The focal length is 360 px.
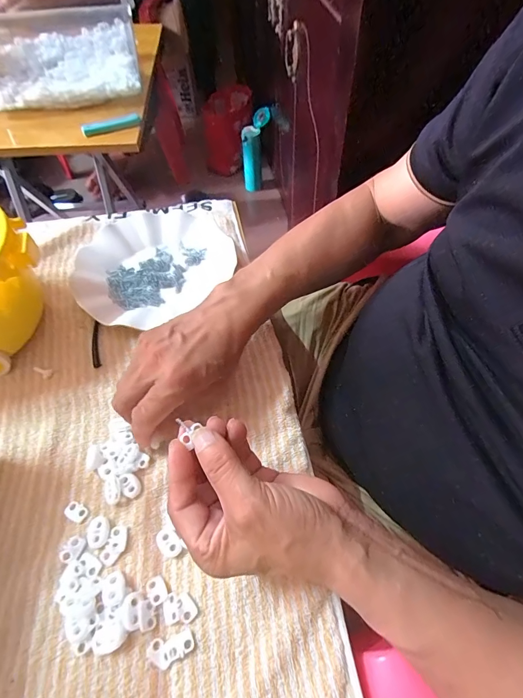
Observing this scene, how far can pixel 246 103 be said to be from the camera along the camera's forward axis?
1.404m

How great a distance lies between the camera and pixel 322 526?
0.699ft

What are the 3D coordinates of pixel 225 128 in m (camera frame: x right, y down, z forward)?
(-0.133, -0.838, 1.405)

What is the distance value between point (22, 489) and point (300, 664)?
0.851ft

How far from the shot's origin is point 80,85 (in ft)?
2.346

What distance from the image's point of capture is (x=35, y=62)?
2.529ft

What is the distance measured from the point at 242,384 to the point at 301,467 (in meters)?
0.100

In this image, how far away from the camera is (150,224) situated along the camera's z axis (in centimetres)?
48.5

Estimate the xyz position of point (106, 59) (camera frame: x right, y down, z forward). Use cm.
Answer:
(-31.9, -60.1, 78.4)

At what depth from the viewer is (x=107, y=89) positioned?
687 mm

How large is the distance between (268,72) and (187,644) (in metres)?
1.692

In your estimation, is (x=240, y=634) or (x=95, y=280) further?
(x=95, y=280)

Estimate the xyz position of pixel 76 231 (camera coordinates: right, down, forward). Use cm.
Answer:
(-23.9, -15.3, 49.2)

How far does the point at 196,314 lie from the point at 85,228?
0.271 m

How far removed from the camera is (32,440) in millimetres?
343

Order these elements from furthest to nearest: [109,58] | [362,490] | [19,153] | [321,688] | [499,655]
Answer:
1. [109,58]
2. [19,153]
3. [362,490]
4. [321,688]
5. [499,655]

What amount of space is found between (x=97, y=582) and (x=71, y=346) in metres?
0.229

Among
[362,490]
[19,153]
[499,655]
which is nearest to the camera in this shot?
[499,655]

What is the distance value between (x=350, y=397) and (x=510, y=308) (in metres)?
0.225

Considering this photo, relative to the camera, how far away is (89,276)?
434mm

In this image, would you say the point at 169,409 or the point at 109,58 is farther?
the point at 109,58

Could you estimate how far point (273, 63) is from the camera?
1.361 metres
